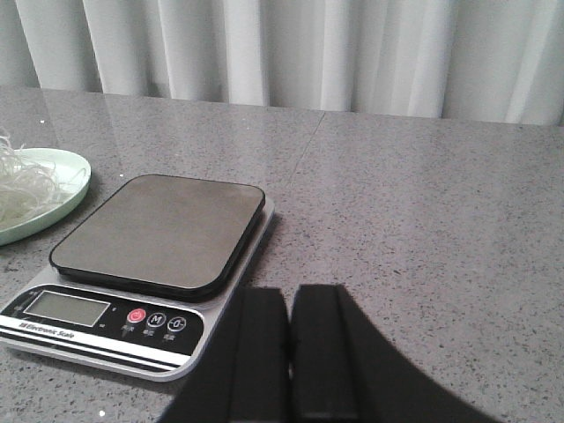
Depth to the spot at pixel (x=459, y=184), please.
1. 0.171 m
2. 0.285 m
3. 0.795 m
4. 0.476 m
4
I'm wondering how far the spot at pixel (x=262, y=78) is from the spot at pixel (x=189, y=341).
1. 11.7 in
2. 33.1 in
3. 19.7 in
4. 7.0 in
3
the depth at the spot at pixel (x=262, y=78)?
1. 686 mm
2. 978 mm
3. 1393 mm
1
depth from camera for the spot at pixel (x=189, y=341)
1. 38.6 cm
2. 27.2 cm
2
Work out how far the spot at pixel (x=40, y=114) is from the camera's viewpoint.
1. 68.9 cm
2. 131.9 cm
1
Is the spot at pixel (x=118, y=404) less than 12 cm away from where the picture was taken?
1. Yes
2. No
2
